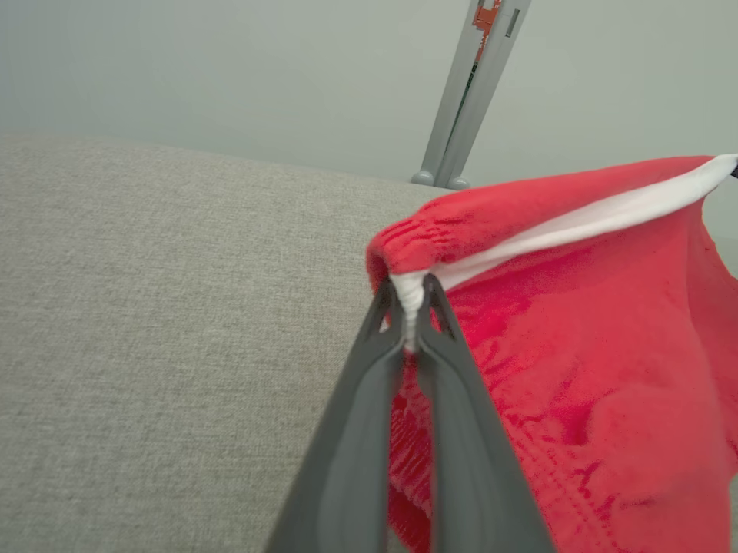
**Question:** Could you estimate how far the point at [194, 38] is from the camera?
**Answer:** about 493mm

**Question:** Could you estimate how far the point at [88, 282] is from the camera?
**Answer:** about 189mm

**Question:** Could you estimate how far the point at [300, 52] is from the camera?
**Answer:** about 507mm

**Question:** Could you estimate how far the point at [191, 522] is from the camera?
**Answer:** about 127mm

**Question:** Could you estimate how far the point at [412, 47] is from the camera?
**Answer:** about 503mm

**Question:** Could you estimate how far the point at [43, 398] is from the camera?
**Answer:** about 147mm

